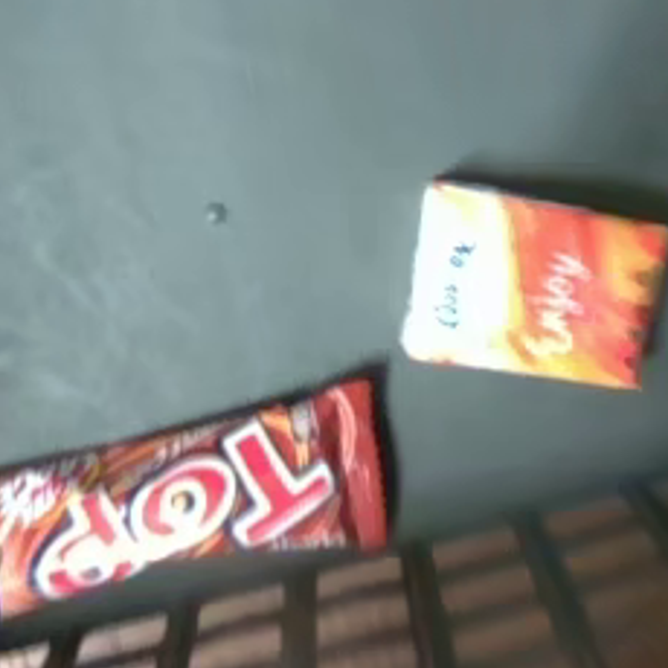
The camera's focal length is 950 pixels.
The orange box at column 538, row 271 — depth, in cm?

28.8 centimeters.

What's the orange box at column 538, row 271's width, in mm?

52 millimeters.

